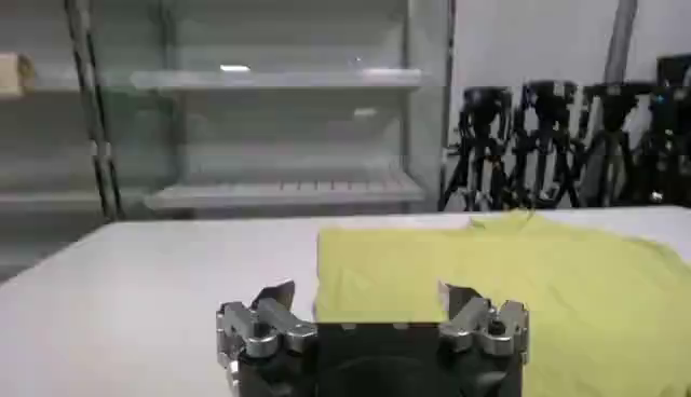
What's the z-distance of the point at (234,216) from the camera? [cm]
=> Its depth is about 148.2cm.
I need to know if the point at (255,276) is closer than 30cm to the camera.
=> No
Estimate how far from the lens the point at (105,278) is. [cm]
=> 46.1cm from the camera.
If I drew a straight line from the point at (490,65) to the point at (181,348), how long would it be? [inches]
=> About 68.1in.
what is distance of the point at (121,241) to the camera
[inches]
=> It's about 23.3in away.
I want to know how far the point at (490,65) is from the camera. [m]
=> Close to 1.640m.
